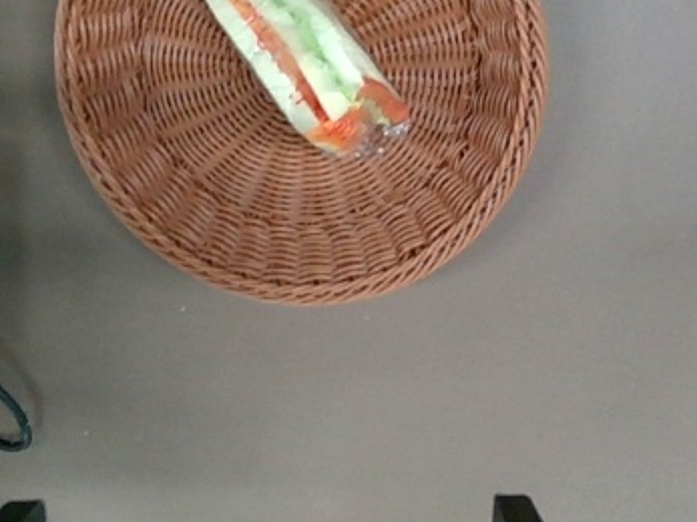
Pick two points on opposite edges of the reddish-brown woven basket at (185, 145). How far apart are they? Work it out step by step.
Real span ≈ 29.0 cm
Edge pixels: (57, 56), (545, 56)
Span in pixels = 545 − 57 = 488 px
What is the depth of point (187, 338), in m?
0.577
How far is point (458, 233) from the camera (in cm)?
49.3
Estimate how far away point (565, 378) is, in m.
0.576
